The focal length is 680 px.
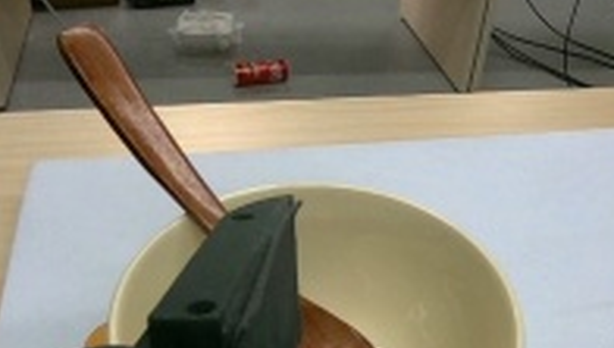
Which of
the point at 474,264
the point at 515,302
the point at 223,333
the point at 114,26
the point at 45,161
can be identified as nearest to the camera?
the point at 223,333

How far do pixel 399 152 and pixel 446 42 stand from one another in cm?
167.0

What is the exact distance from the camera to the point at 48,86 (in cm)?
179.4

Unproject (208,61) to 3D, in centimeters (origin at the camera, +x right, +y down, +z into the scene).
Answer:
(-26.5, -31.2, 196.5)

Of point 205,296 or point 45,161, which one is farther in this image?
point 45,161

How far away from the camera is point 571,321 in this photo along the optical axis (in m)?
0.294

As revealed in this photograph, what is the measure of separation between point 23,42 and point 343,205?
1912mm

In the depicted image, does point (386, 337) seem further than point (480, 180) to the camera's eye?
No

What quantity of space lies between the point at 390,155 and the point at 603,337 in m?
0.163

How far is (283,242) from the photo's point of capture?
95mm

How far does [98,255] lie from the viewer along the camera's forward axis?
0.321 m

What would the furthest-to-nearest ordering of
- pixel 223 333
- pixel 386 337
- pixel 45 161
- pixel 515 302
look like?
pixel 45 161 → pixel 386 337 → pixel 515 302 → pixel 223 333

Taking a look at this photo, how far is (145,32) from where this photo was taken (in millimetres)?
2083

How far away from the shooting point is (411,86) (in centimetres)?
193.7

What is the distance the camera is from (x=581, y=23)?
7.789 ft

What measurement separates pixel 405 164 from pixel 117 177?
15.6 cm

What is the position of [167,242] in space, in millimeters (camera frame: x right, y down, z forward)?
(-44, 23, 228)

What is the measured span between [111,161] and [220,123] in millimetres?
95

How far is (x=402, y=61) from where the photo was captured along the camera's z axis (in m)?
2.068

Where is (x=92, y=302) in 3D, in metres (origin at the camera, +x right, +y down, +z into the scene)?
(-0.088, 0.054, 0.297)

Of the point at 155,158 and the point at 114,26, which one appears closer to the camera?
the point at 155,158

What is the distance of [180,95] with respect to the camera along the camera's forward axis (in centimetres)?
179.9

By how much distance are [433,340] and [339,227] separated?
0.054 m
